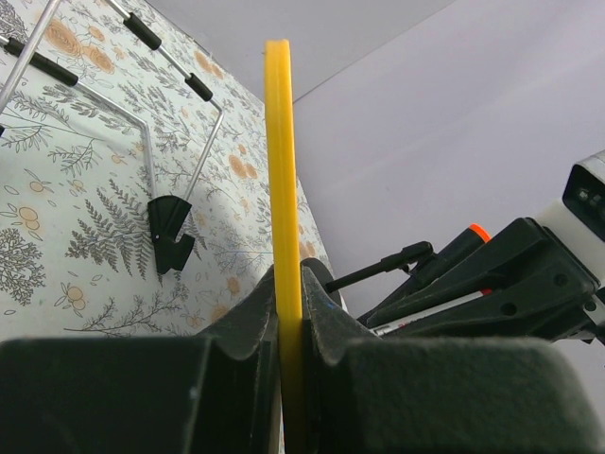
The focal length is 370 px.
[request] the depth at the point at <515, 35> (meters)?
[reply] 0.673 meters.
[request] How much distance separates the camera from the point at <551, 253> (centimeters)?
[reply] 22.9 centimeters.
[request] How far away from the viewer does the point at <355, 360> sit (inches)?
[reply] 1.4 inches.
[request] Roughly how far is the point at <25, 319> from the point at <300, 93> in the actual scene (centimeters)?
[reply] 76.8 centimeters.
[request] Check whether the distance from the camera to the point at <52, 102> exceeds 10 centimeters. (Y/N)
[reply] Y.
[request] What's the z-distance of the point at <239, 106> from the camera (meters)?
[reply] 0.665 meters.
